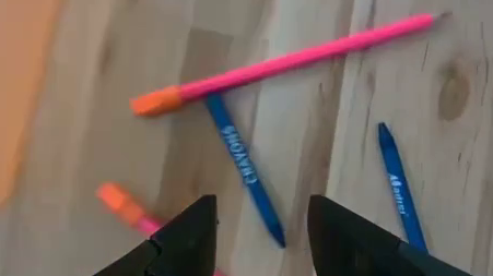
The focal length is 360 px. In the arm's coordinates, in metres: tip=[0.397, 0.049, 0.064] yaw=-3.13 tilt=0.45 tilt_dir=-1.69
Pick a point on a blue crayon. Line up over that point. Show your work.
Blue crayon: pixel (244, 168)
Spot straight below the gripper: (247, 202)
Gap right in the image ≈ -0.002 m
Gap up in the image ≈ 0.017 m
Image right, in the arm's axes = (cos(yaw), sin(yaw)) = (cos(-3.13), sin(-3.13)) = (-1.000, -0.012)
Image up, in the arm's axes = (-sin(yaw), cos(yaw)) = (0.012, -1.000)
Move = gap right × image right + gap up × image up = -0.002 × (-1.000, -0.012) + 0.017 × (0.012, -1.000) = (0.002, -0.017) m
Target = tip + move = (0.397, 0.049) + (0.002, -0.017) = (0.399, 0.032) m
Length of the move = √(0.002² + (-0.017)²) = 0.017 m
Lined up before the move (within 0.02 m)? 0.017 < 0.02, so yes
